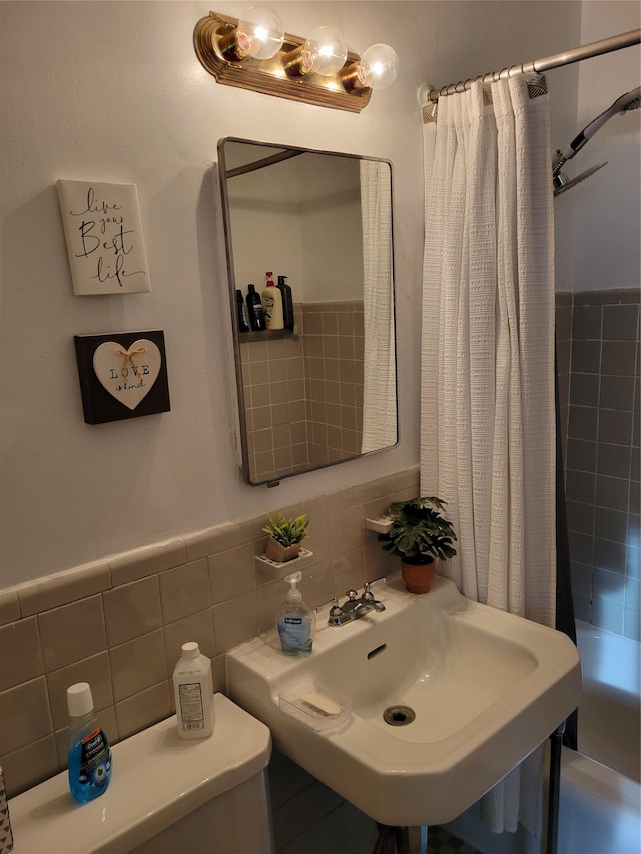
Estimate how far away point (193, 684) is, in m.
1.135
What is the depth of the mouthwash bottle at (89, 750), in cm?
101.0
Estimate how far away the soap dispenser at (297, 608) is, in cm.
129.4
